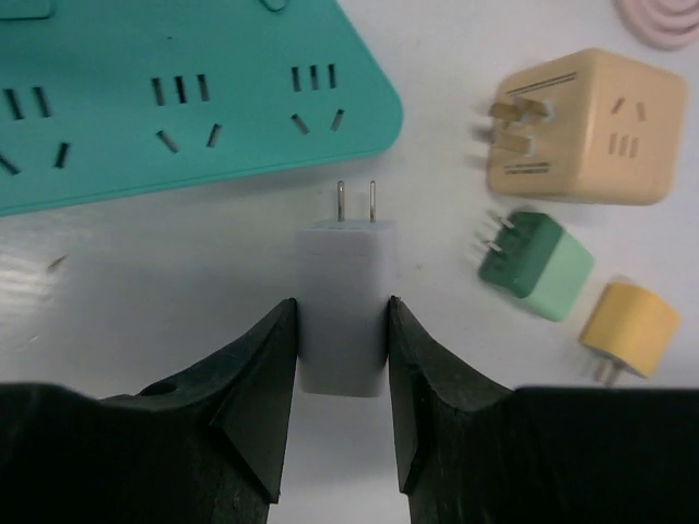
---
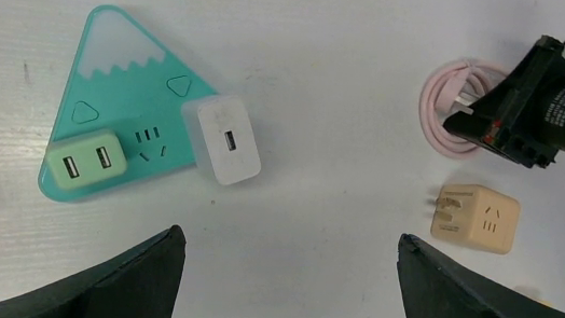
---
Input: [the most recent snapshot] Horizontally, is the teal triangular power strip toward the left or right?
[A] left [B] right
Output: A
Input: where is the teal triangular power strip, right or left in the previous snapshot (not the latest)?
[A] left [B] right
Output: A
